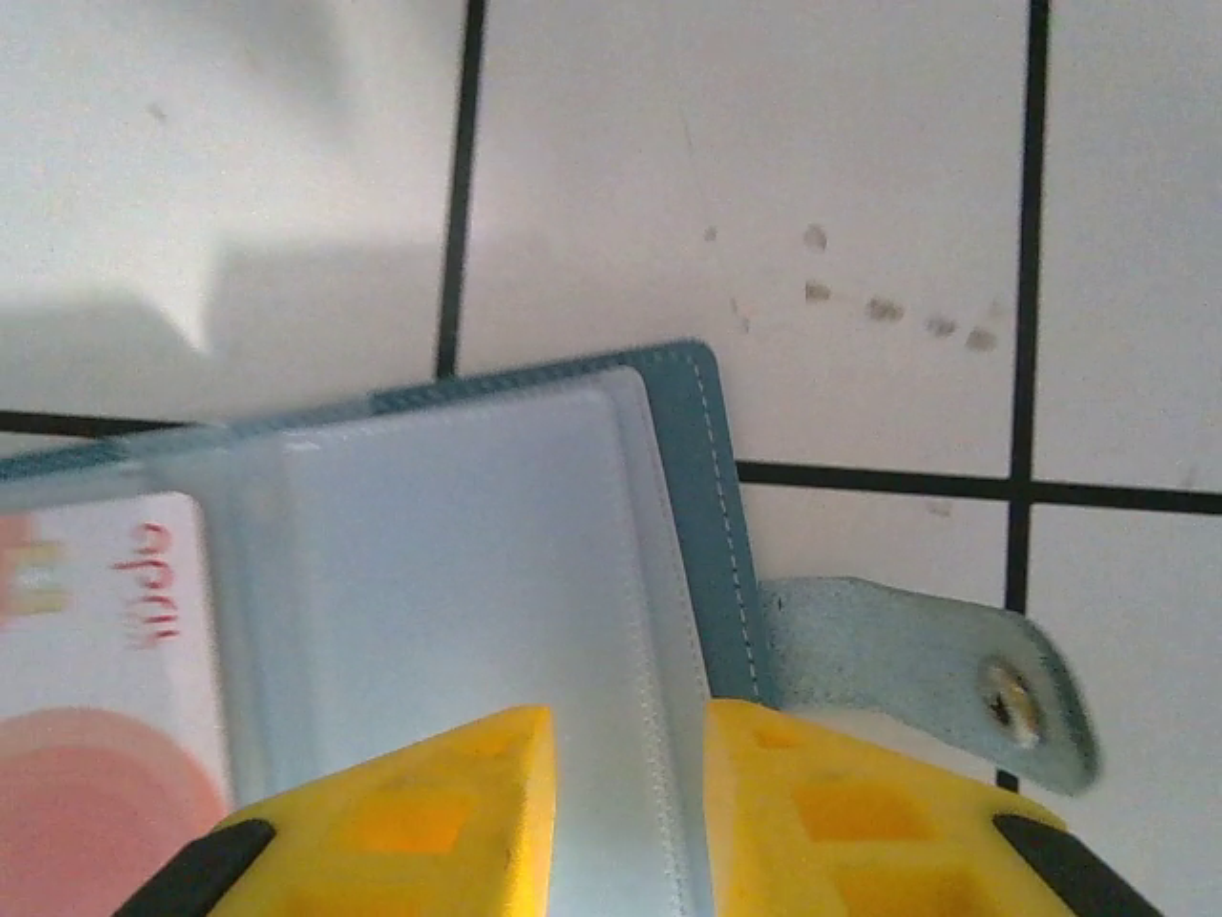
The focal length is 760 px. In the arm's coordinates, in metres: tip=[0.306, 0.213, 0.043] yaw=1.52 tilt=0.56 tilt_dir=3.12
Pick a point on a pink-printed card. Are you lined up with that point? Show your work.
Pink-printed card: at (111, 730)
Going straight down, the gripper lands at: (629, 699)
Error right in the image ≈ -0.083 m
Error up in the image ≈ -0.003 m
Image right, in the arm's axes = (cos(yaw), sin(yaw)) = (cos(1.52), sin(1.52)) = (0.051, 0.999)
Image up, in the arm's axes = (-sin(yaw), cos(yaw)) = (-0.999, 0.051)
Move = error right × image right + error up × image up = -0.083 × (0.051, 0.999) + (-0.003) × (-0.999, 0.051) = (-0.001, -0.083) m
Target = tip + move = (0.306, 0.213) + (-0.001, -0.083) = (0.305, 0.130) m
Distance to move = √((-0.001)² + (-0.083)²) = 0.083 m
Lined up (within 0.02 m)? 0.083 ≥ 0.02, so no
